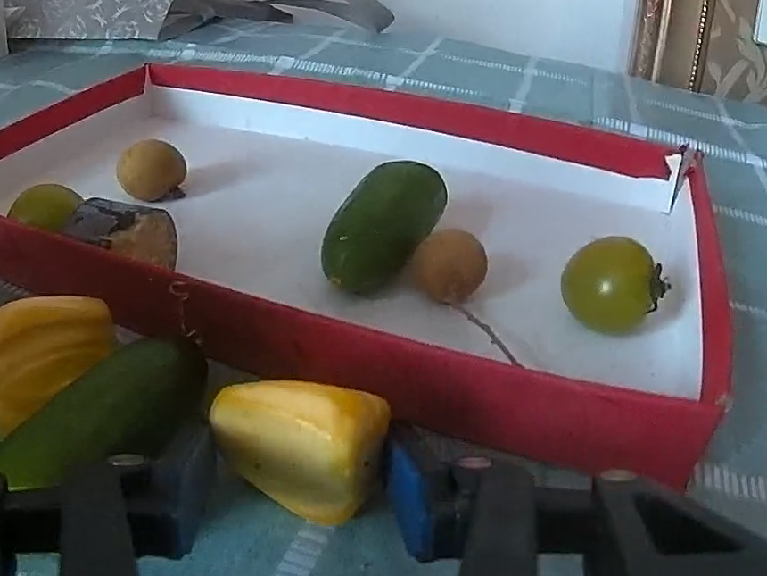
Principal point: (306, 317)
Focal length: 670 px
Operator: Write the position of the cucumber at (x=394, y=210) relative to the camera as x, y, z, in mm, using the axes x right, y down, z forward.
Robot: (36, -22, 244)
